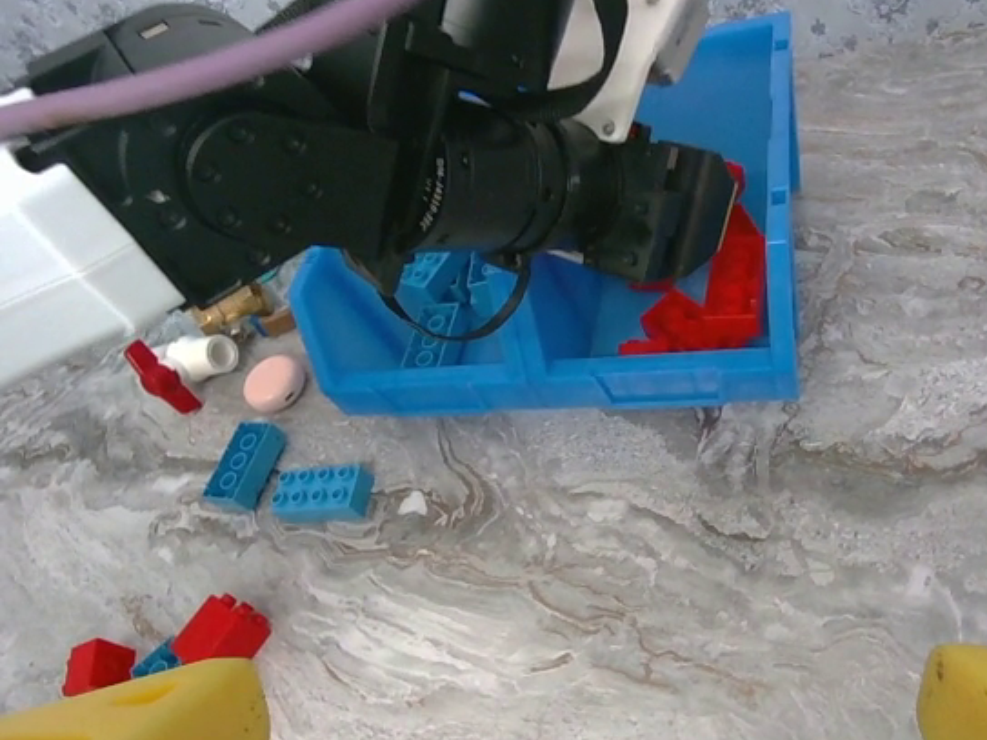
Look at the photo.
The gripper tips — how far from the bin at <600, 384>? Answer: About 32.2 cm
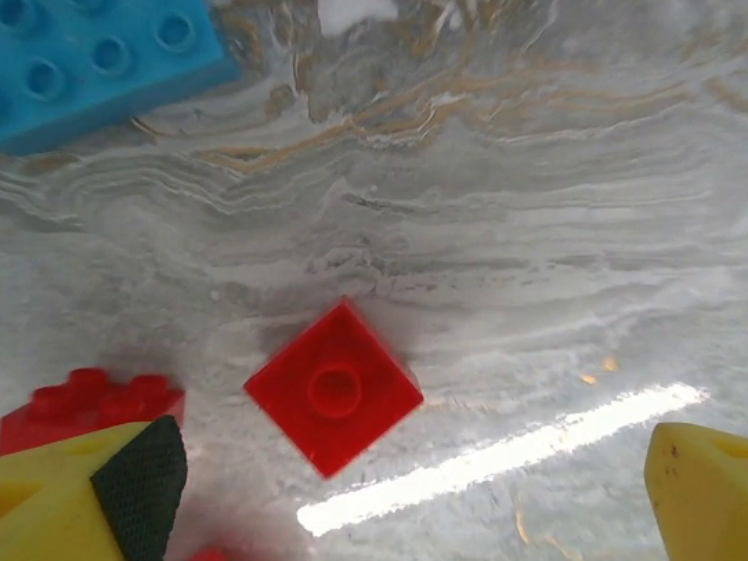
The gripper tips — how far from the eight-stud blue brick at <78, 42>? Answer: About 11.9 cm
